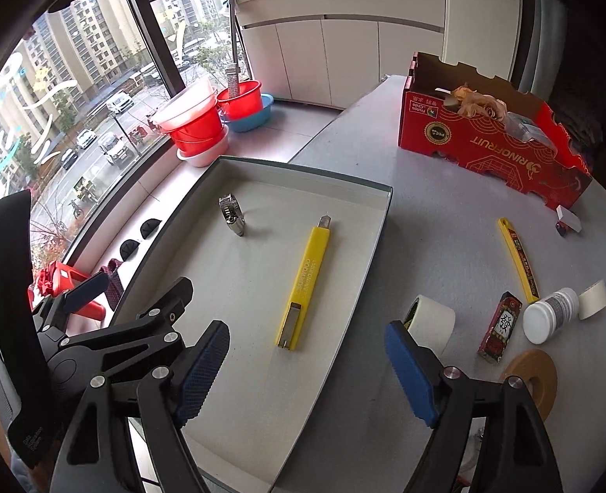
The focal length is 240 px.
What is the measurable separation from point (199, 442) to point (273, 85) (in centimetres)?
169.5

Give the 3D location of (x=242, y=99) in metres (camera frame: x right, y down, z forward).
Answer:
(-0.344, -0.839, 1.154)

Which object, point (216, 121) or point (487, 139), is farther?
point (216, 121)

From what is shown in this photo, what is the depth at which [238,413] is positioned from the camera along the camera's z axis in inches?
6.19

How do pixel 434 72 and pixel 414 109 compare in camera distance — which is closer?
pixel 414 109

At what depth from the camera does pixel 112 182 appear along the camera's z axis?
1.07 metres

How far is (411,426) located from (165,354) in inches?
7.10

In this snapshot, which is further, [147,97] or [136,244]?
[147,97]

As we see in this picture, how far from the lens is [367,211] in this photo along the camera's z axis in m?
0.24

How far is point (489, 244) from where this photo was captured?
0.655ft

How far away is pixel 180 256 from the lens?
0.24 metres

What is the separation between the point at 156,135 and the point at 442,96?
150.2cm

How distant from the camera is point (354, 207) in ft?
0.79

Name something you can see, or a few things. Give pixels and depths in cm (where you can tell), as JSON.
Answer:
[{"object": "grey table", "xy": [441, 226], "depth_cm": 22.0}, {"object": "small red box", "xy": [501, 328], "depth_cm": 14.7}, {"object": "tan ring", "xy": [532, 377]}, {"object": "thin yellow blade case", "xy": [519, 258]}, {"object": "yellow utility knife", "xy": [307, 281], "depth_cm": 19.8}, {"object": "red carton", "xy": [495, 137], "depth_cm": 19.2}]

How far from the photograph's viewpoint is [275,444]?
0.465 feet

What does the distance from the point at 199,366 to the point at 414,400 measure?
8.2 cm

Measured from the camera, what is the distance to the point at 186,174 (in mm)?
1238

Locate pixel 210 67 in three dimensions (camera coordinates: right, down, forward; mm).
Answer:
(-601, -1169, 1159)
